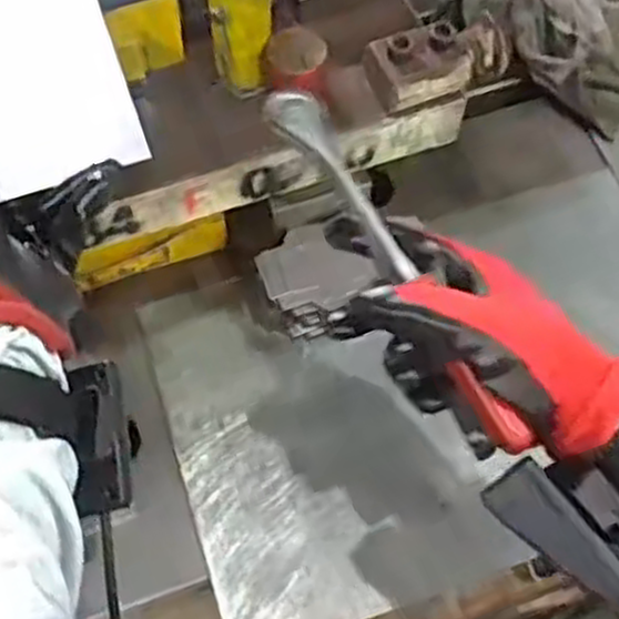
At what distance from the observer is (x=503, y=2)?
0.802m

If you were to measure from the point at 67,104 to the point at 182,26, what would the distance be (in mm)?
138

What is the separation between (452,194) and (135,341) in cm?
27.8

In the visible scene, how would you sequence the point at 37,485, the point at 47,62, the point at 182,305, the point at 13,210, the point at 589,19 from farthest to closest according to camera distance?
the point at 589,19
the point at 182,305
the point at 47,62
the point at 13,210
the point at 37,485

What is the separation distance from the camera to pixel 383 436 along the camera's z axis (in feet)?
1.972

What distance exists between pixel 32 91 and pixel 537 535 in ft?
1.163

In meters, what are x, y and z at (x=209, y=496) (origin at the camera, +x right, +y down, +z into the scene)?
(-0.069, 0.126, 0.602)

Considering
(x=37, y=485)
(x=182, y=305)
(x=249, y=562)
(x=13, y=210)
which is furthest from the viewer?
(x=182, y=305)

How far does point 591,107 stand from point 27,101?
480mm

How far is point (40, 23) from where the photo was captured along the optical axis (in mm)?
510

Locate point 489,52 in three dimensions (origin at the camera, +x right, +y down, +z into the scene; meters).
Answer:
(0.123, -0.176, 0.593)

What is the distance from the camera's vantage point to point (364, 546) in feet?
1.947

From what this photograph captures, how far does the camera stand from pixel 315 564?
23.23 inches

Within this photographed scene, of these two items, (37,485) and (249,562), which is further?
(249,562)

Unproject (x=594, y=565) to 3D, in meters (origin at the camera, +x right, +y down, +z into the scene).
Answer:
(0.122, 0.110, 0.396)

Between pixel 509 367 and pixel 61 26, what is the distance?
1.077 ft

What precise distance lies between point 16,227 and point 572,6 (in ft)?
1.715

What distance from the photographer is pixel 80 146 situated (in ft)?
1.541

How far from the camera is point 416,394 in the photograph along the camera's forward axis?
1.471ft

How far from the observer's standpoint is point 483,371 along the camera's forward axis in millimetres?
409

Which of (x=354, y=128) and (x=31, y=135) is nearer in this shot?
(x=31, y=135)

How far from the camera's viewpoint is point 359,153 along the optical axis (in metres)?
0.610

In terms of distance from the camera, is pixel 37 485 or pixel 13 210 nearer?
pixel 37 485
